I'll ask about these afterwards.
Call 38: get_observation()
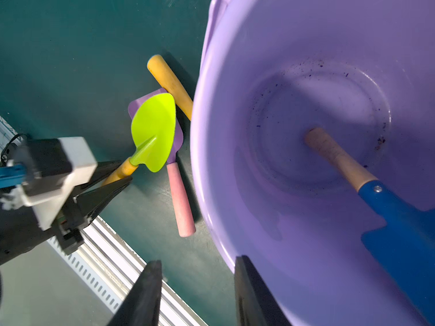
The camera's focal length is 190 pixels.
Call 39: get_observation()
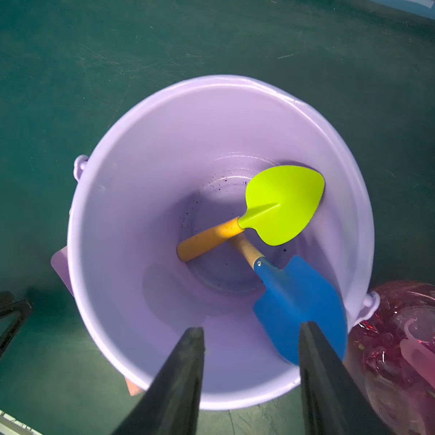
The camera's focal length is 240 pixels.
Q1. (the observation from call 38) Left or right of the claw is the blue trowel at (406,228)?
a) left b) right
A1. b

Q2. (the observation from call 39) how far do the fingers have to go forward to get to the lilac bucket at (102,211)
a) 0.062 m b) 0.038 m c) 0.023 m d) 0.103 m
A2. d

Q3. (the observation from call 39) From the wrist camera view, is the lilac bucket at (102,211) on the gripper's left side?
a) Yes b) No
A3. a

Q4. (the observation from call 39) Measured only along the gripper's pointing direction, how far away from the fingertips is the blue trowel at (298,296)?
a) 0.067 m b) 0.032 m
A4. a

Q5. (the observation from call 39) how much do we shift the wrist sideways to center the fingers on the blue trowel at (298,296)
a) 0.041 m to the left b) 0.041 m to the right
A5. b

